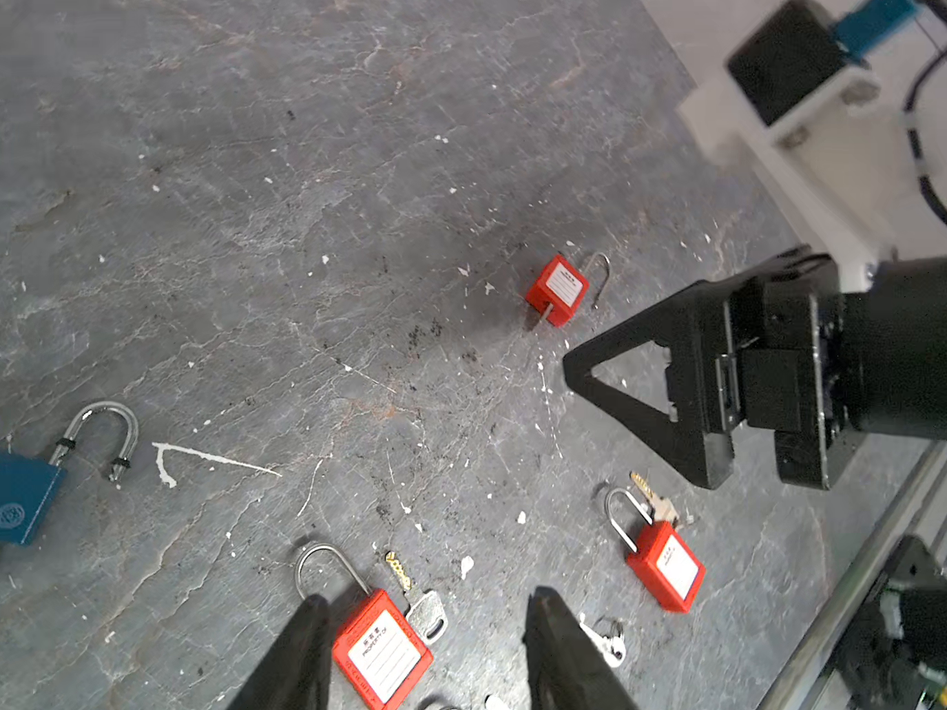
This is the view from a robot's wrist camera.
If a zoomed-in crop is centered on the red padlock at pixel (381,657) and I want it on the blue padlock at pixel (5,487) instead, which way do I slide the crop, right or left?
1) right 2) left
Answer: 2)
If the blue padlock at pixel (5,487) is tapped gently on its left side as the camera sees it, so it shifts a bit, are the steel shackle at pixel (317,547) and the blue padlock at pixel (5,487) closer together or further apart afterwards?
1) further apart 2) closer together
Answer: 2)
If this photo were rotated a quarter turn anticlockwise, which part would the steel shackle at pixel (317,547) end up in, top or bottom?
1) top 2) bottom
Answer: 2)
